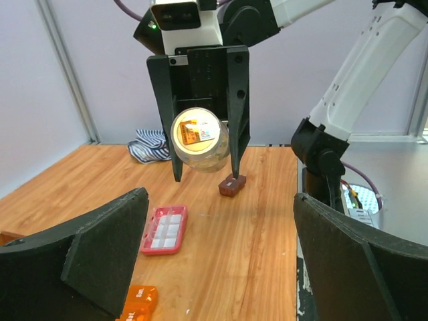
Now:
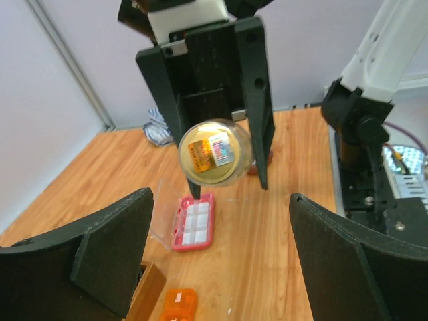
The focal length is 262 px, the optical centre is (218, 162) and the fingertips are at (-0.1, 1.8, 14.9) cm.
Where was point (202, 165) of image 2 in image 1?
[189, 139]
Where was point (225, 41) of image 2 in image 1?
[218, 60]
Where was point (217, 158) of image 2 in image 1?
[201, 135]
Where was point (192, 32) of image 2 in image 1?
[194, 49]
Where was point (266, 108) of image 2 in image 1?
[244, 115]
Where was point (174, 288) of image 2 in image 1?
[137, 285]
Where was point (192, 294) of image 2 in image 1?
[154, 292]
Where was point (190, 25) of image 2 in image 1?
[193, 44]
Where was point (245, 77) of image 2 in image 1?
[230, 88]
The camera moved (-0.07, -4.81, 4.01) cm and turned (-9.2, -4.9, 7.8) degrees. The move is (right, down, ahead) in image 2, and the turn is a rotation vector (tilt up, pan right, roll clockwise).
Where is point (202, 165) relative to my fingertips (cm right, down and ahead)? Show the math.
Match in image 1: (189, 139)
Lens distortion: small
With the camera's turn undone = (189, 139) rotated by (9.2, 4.9, -7.8) degrees = (205, 99)
Parallax in y = 99 - 165 = -66 px
Pixels from centre = 99 - 162 = -63 px
Depth = (focal length * move down - pixels from centre * move ahead) / parallax = (262 * (-4.81) - (-63) * 4.01) / (-66) = (-1260.22 - (-252.63)) / (-66) = -1007.59 / (-66) = 15.3 cm
Right of the camera = (x - centre x) * depth / focal length = (202 - 218) * 15.3 / 262 = -0.9 cm
Down from the camera = (y - centre y) * depth / focal length = (165 - 162) * 15.3 / 262 = 0.2 cm
Offset = (right, down, depth) - fingertips = (-0.9, 0.2, 15.3) - (-0.1, 1.8, 14.9) = (-0.8, -1.6, 0.4) cm
Is that point where the fingertips would close? no
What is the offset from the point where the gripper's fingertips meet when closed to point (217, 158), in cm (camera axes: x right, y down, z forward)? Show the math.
Match in image 1: (201, 135)
Lens distortion: small
With the camera's turn undone = (201, 135) rotated by (9.2, 4.9, -7.8) degrees = (217, 93)
Parallax in y = 93 - 158 = -65 px
Pixels from centre = 93 - 162 = -69 px
Depth = (focal length * move down - pixels from centre * move ahead) / parallax = (262 * (-4.81) - (-69) * 4.01) / (-65) = (-1260.22 - (-276.69)) / (-65) = -983.53 / (-65) = 15.1 cm
Right of the camera = (x - centre x) * depth / focal length = (217 - 218) * 15.1 / 262 = -0.1 cm
Down from the camera = (y - centre y) * depth / focal length = (158 - 162) * 15.1 / 262 = -0.2 cm
Offset = (right, down, depth) - fingertips = (-0.1, -0.2, 15.1) - (-0.1, 1.8, 14.9) = (0.0, -2.0, 0.2) cm
Is that point where the fingertips would close? no
